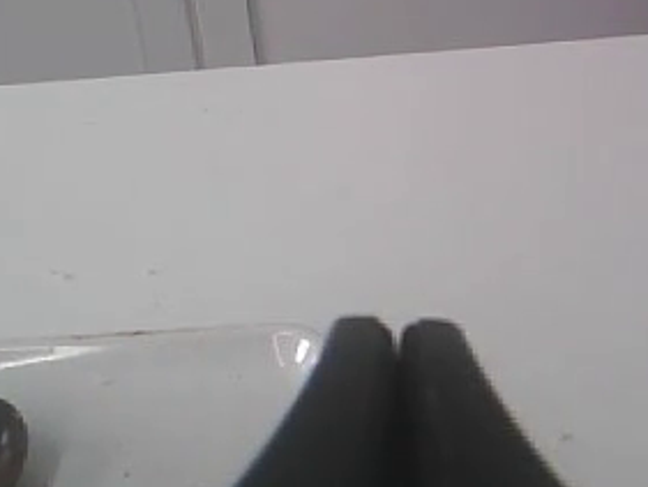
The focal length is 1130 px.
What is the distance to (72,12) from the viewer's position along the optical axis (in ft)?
3.55

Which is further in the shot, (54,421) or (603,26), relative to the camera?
(603,26)

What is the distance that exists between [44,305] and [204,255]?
77mm

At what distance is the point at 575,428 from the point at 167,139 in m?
0.36

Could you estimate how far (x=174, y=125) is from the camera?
0.71 meters

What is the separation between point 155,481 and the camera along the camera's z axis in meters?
0.43

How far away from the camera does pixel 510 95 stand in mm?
687

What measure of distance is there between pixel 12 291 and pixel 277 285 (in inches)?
5.15

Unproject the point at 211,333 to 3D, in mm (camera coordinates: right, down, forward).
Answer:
(-49, 38, 509)

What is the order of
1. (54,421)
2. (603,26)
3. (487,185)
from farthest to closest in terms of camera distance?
1. (603,26)
2. (487,185)
3. (54,421)

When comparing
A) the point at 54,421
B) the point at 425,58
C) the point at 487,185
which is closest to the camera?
the point at 54,421

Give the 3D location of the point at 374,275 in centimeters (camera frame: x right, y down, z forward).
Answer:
(2.4, 1.5, 53.0)

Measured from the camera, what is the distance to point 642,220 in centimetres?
53.8

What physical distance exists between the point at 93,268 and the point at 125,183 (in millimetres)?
89

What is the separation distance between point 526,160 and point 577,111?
0.07m

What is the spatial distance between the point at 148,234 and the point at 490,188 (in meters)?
0.18

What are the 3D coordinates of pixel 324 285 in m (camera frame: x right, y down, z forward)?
(0.000, 0.019, 0.529)

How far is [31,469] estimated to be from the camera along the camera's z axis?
0.45 metres

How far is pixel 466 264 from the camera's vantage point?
527mm

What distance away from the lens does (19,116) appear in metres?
0.76

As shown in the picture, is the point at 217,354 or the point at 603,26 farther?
the point at 603,26

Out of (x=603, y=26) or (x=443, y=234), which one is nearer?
(x=443, y=234)

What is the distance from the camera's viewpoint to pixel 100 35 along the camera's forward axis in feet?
3.59
